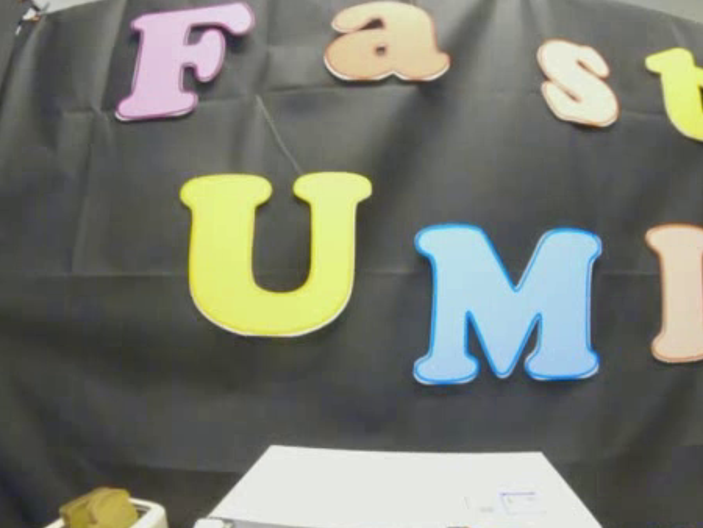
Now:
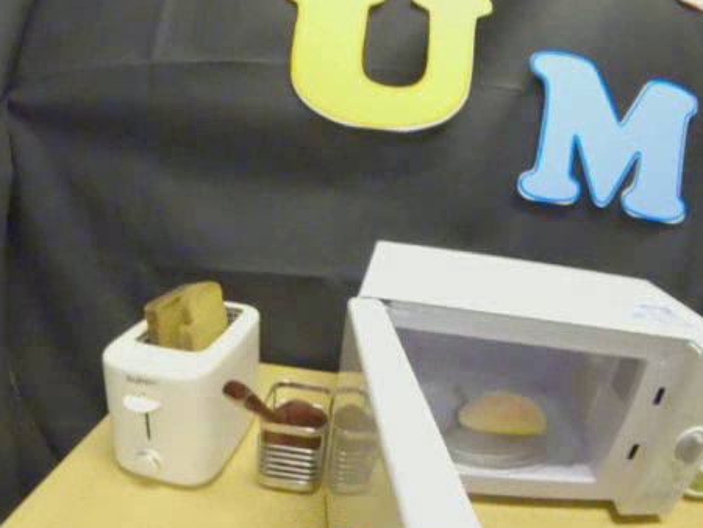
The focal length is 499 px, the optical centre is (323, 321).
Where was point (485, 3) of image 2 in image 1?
[364, 185]
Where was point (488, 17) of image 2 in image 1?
[369, 200]
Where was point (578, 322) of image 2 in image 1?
out of view
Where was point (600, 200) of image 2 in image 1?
[502, 371]
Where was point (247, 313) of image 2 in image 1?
[154, 509]
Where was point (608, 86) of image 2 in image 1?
[499, 250]
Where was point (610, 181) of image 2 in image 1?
[510, 351]
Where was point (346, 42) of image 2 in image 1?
[236, 250]
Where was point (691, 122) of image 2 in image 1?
[595, 265]
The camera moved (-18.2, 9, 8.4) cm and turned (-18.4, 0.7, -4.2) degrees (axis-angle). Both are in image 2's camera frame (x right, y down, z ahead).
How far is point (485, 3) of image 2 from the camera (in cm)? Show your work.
Match in image 1: (364, 185)
Lens distortion: too large to triangulate
Estimated depth ~ 66.8 cm
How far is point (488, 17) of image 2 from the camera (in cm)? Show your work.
Match in image 1: (369, 200)
Lens distortion: too large to triangulate
Estimated depth ~ 68.4 cm
